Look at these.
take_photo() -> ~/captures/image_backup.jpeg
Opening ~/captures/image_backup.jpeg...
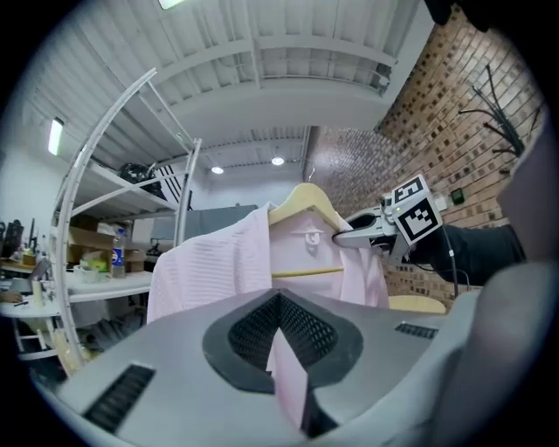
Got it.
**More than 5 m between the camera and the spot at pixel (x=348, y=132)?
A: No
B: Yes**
A

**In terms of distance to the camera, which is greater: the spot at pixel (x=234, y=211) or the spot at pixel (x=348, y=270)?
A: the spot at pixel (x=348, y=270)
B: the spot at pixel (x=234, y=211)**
B

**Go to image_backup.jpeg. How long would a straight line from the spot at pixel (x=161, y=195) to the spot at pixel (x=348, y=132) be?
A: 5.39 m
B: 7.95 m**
A

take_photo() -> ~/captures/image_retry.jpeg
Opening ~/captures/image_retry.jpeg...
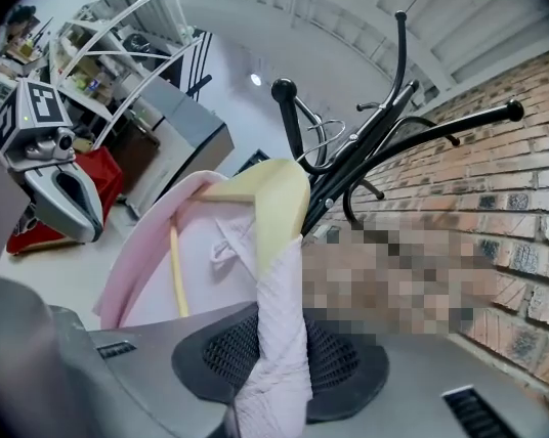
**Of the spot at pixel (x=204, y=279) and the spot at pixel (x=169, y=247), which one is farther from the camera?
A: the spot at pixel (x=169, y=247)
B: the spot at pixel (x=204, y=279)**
A

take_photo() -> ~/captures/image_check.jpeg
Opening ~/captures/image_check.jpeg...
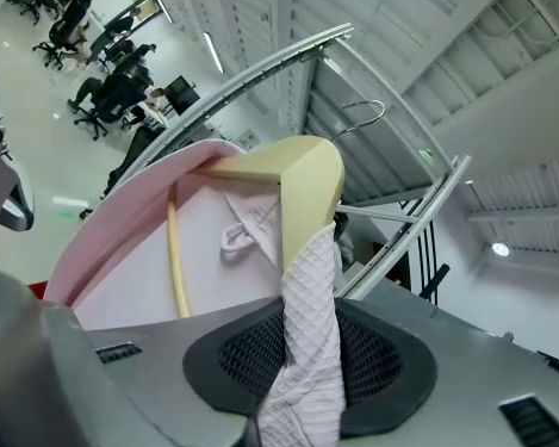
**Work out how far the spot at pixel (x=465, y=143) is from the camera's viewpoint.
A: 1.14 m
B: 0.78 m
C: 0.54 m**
B

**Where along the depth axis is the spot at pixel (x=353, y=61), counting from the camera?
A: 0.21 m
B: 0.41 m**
B

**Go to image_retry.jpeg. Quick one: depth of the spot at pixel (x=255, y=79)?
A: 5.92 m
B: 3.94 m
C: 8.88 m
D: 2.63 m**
A

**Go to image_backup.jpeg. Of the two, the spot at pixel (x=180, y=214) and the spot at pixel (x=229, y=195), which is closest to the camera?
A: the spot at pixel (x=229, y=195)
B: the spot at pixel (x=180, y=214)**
B

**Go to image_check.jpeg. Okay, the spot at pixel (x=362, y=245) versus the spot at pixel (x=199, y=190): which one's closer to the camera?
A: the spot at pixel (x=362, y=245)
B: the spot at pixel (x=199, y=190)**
B

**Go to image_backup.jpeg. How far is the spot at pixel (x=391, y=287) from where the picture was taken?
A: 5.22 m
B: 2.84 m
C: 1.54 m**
C

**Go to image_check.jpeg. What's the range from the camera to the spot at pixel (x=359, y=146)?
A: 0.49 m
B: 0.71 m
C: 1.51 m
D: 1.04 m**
B

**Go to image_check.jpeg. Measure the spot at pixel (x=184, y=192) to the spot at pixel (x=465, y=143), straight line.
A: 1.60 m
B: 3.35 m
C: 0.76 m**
A

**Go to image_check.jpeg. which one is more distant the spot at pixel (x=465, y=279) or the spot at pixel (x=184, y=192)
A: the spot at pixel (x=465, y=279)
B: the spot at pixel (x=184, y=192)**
A

